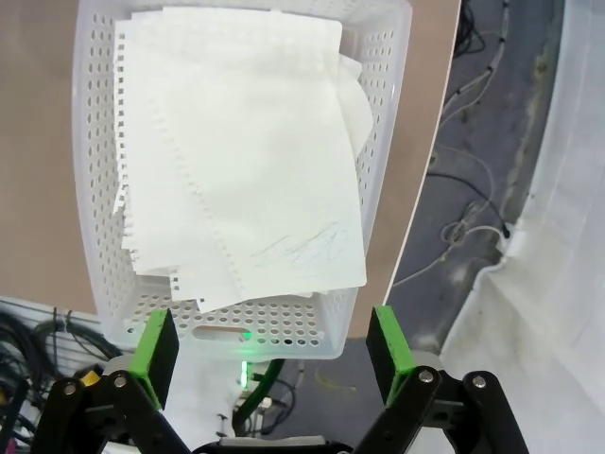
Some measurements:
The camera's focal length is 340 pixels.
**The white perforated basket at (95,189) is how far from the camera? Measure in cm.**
21.9 cm.

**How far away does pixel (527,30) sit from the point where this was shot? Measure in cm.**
102.3 cm.

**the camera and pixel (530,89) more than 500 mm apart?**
Yes.

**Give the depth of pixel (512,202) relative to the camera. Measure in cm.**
132.7 cm.

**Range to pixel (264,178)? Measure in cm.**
27.1 cm.

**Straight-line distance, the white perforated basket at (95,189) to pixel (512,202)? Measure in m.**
1.553 m.

